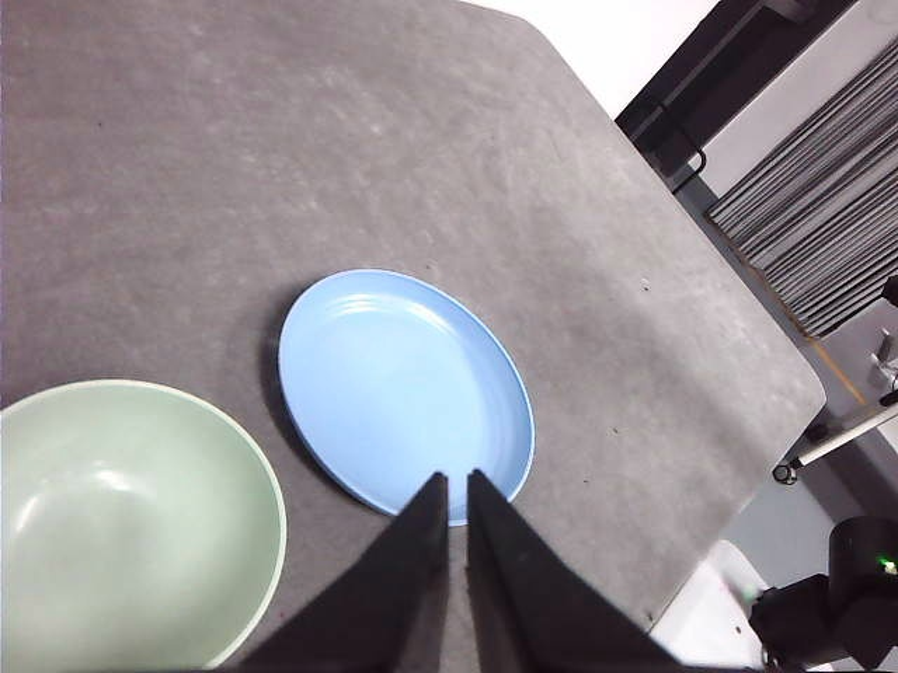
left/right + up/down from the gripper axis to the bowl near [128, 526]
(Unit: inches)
left by 6.3 inches and down by 4.9 inches

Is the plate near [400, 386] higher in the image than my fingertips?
yes

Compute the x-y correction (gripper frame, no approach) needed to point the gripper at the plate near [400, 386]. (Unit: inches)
left by 1.7 inches and down by 4.8 inches

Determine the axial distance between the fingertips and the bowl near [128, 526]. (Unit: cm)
approx. 15.3 centimeters

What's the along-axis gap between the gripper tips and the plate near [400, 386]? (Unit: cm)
approx. 31.1 centimeters

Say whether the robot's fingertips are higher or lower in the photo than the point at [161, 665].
higher

